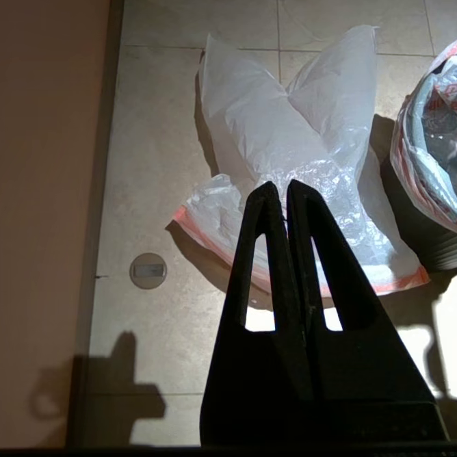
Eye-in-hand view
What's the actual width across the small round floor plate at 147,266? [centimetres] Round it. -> 6 cm
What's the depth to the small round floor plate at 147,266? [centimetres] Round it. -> 77 cm
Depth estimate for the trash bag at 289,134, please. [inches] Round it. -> 26 in
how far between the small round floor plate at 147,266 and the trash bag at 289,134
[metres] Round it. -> 0.33 m
